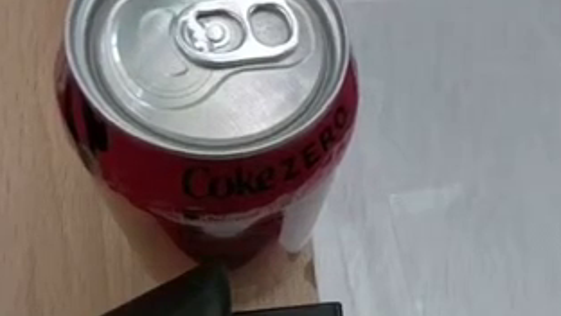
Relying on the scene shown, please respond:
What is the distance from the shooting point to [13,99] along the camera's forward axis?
259mm

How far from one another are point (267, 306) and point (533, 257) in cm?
26.2

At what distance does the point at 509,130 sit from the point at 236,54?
1.202 ft

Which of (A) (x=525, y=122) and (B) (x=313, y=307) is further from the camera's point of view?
(A) (x=525, y=122)

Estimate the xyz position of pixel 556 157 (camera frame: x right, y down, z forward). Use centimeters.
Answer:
(21.2, -0.2, 43.0)

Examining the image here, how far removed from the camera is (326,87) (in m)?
0.12

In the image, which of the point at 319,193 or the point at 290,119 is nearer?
the point at 290,119

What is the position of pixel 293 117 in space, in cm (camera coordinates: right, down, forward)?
(0.3, -0.8, 11.8)

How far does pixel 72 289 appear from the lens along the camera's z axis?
222 millimetres

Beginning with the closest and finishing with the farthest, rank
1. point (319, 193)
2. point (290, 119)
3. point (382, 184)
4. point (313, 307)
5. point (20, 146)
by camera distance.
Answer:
point (290, 119) → point (319, 193) → point (313, 307) → point (20, 146) → point (382, 184)

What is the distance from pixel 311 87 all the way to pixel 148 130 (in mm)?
32

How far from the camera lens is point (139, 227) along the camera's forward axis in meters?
0.15

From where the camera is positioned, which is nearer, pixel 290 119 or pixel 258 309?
pixel 290 119

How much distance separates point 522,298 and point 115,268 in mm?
276

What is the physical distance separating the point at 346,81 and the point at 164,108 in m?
0.04

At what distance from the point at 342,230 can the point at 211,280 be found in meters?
0.30

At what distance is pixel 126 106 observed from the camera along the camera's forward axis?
4.60 inches

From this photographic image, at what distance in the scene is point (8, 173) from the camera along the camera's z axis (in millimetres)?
245

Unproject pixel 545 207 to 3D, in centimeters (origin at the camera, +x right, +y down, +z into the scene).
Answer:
(19.5, 3.6, 41.1)

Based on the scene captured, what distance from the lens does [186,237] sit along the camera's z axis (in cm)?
14.8

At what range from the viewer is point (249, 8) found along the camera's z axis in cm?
12.4

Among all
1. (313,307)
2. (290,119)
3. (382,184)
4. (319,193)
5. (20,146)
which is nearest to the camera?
(290,119)

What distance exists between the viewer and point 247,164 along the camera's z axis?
0.12 metres
